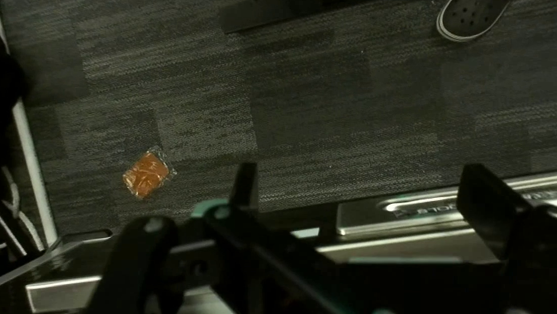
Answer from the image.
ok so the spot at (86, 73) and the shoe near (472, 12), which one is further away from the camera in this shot the spot at (86, 73)
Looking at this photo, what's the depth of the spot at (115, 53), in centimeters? ~120.0 centimeters
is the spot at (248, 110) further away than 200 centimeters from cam no
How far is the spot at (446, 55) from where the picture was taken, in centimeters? ~105.0 centimeters
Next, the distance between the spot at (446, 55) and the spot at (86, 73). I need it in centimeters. ~112.1 centimeters
